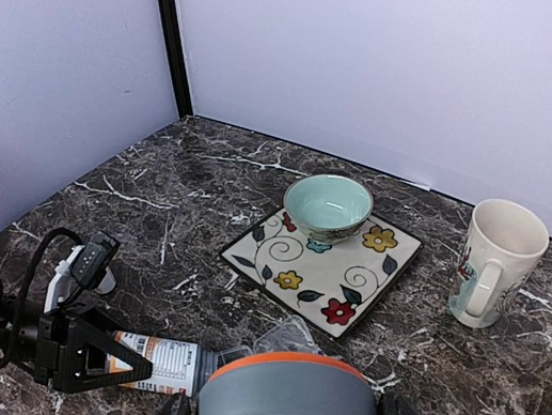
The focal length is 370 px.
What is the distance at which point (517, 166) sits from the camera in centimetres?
50.8

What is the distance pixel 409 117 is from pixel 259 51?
0.338 m

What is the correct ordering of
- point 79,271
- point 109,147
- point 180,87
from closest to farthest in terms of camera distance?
point 79,271
point 109,147
point 180,87

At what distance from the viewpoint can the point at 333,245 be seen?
0.506m

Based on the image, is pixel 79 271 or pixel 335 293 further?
pixel 335 293

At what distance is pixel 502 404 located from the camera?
0.304 m

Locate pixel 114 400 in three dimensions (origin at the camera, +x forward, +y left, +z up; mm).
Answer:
(342, 182, -212)

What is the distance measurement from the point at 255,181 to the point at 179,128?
0.318m

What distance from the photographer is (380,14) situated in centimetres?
52.9

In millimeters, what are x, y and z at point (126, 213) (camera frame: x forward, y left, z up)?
(609, 263, -8)

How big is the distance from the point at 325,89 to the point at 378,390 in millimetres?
536

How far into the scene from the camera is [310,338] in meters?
0.402

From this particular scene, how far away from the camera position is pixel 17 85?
58.1 cm

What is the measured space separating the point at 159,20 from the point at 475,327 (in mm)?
915

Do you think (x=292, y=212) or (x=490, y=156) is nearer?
(x=292, y=212)

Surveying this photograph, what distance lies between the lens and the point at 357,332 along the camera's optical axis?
404mm

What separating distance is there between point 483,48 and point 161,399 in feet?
2.079

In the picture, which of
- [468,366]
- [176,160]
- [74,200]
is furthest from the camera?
[176,160]

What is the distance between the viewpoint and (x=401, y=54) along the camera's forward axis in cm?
54.4

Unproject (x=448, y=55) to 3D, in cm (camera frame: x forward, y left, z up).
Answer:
(49.6, -26.8, 24.1)

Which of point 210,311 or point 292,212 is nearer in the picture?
point 210,311

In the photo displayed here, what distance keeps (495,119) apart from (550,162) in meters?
0.114

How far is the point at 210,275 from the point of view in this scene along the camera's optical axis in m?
0.489
